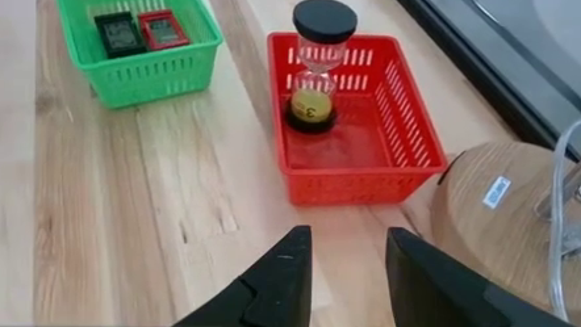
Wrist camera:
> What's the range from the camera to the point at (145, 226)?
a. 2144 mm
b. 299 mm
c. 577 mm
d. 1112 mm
b.
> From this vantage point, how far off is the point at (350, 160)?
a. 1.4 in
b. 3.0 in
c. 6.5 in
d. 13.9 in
d.
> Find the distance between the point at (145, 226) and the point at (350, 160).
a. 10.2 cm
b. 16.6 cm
b.
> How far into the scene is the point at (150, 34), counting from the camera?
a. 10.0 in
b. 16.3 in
b.
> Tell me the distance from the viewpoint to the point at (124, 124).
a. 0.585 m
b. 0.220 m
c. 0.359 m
c.
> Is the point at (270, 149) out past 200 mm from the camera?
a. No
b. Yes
b.
